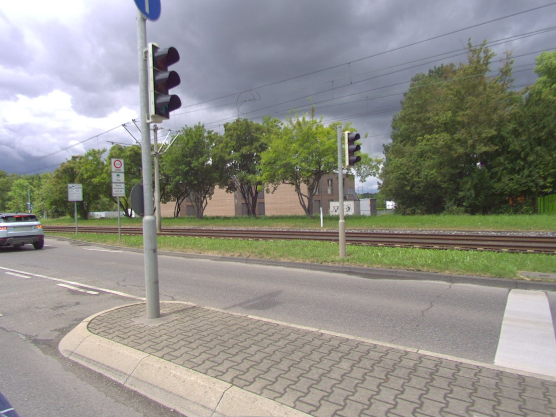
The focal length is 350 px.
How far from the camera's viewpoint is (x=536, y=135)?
24.4 metres

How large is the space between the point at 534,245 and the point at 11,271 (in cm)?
1515

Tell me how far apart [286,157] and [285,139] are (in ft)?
3.97

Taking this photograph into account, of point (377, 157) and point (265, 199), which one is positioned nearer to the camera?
point (377, 157)

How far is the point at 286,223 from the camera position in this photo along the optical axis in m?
23.6

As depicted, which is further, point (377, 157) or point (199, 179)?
point (199, 179)

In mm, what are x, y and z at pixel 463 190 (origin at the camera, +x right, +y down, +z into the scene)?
(14809, -1414, 28911)

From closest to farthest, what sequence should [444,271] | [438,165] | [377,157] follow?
[444,271] → [377,157] → [438,165]

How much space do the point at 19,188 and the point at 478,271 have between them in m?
93.9

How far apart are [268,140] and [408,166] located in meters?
11.4

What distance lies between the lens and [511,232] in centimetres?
1539

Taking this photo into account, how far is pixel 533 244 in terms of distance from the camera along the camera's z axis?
1159cm

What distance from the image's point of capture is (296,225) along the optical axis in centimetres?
2234

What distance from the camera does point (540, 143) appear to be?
2500 centimetres

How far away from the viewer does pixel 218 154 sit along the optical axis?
88.4 ft

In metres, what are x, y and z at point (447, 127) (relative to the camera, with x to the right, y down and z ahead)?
(13.13, -6.13, 27.94)

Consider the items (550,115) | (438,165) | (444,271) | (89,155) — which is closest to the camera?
(444,271)

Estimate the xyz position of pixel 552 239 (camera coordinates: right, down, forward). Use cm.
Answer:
(950, 107, 1278)

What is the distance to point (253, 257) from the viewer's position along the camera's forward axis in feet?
31.6

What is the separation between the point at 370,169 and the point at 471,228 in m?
8.13

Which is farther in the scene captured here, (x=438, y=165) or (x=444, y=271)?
(x=438, y=165)

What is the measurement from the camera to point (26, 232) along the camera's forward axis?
13.2 m

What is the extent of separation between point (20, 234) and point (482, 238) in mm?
17969
